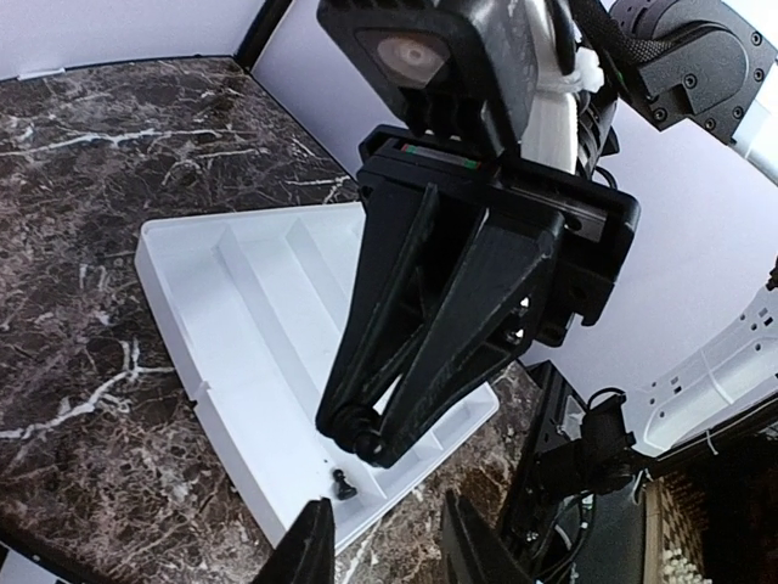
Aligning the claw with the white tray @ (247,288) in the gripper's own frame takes 11.4 cm left and 4.7 cm down.
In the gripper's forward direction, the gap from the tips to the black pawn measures 14.3 cm.
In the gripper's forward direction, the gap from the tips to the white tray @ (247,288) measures 24.9 cm.
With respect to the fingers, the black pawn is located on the left.
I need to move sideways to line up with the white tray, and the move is 11.4 cm left.
